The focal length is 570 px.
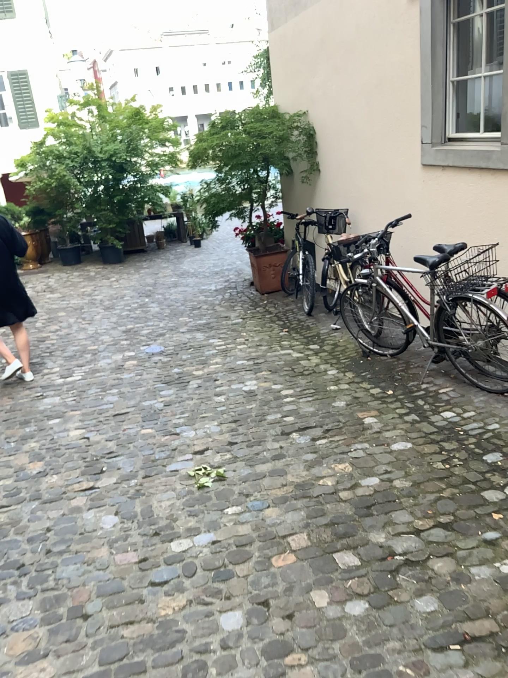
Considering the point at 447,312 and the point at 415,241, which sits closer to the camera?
the point at 447,312

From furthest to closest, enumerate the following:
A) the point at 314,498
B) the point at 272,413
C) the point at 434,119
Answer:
the point at 434,119 → the point at 272,413 → the point at 314,498

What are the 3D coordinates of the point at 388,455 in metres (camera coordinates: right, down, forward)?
(0.73, 0.67, 3.05)

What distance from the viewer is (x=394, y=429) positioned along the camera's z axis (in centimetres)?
336

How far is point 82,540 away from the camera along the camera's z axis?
256 centimetres

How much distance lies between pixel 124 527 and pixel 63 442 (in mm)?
1159

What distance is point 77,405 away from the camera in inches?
166

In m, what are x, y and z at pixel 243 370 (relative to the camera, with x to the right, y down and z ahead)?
(-0.08, 0.32, 4.64)

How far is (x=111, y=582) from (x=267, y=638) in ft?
2.34

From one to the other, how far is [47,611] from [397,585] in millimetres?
1310

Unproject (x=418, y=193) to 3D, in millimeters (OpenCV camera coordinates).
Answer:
(1371, -1146, 4707)

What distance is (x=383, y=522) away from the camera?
8.15ft

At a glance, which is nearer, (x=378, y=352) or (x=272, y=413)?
(x=272, y=413)

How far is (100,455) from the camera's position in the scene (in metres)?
3.37

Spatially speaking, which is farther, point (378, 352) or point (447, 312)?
point (378, 352)

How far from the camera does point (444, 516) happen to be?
97.6 inches

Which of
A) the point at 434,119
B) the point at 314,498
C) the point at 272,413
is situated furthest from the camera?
the point at 434,119

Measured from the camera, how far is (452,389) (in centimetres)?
382

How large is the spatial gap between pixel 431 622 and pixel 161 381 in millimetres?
3026

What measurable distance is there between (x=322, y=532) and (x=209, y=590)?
0.56 metres

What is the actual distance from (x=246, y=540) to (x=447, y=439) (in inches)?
53.2

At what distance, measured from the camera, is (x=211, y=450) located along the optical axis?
3.32 metres

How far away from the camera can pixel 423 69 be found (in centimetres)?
427
